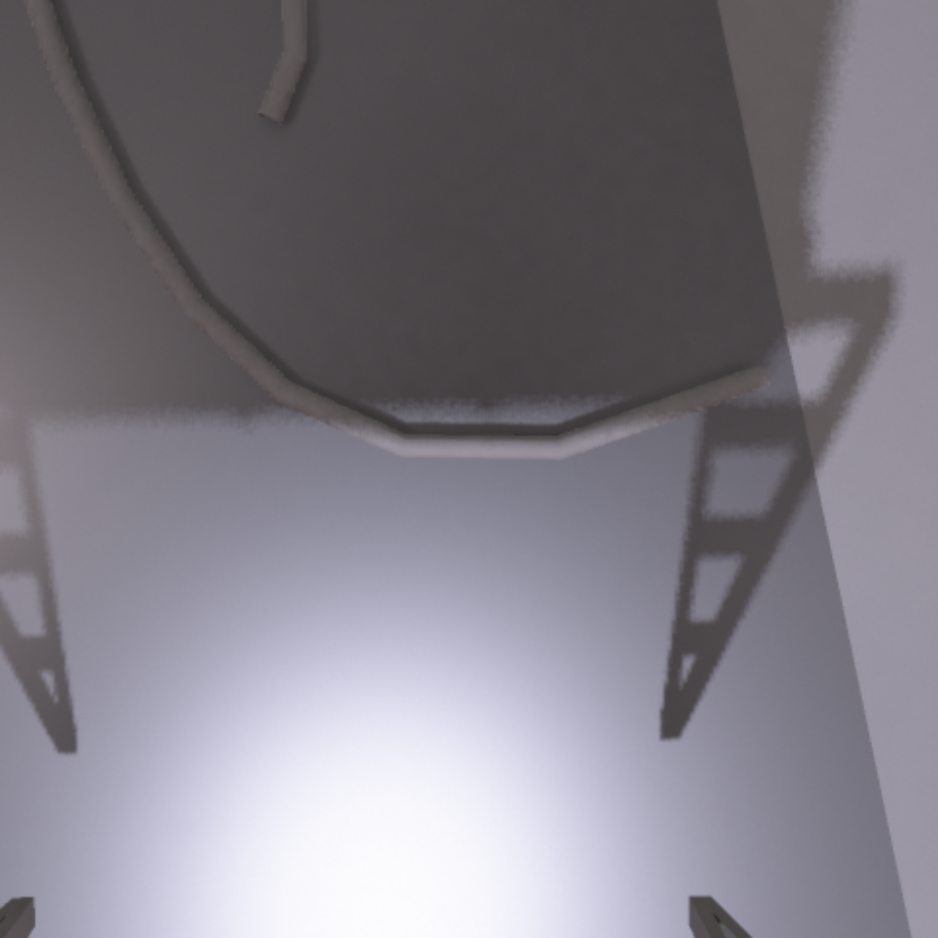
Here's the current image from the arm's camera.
How much does the wrist need to advance for the fingertips to be even with the surface at [163, 409]? (Unit: mm) No need to be exact.
25 millimetres

How much does the wrist need to advance for the fingertips to be even with the surface at [260, 854]?
1) 55 millimetres
2) 111 millimetres
3) 27 millimetres
4) 226 millimetres
3

gripper axis vs the surface at [163, 409]: inside 38 millimetres?
1) Yes
2) No
2

